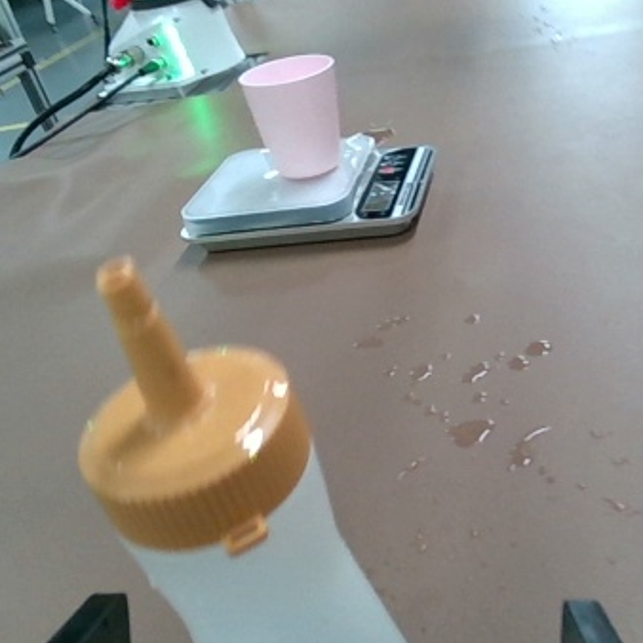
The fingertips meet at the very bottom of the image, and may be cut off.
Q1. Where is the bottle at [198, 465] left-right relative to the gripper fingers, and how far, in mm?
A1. 32 millimeters left

